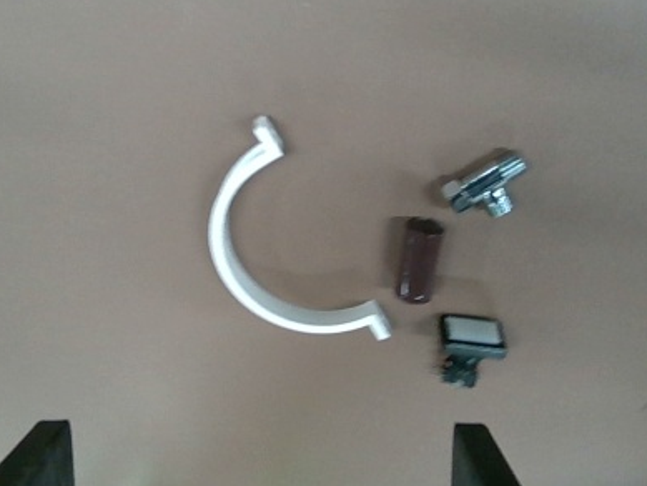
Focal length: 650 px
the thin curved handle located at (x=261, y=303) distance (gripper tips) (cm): 35.0
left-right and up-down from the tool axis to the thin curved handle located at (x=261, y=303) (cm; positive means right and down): -2.3, 3.9
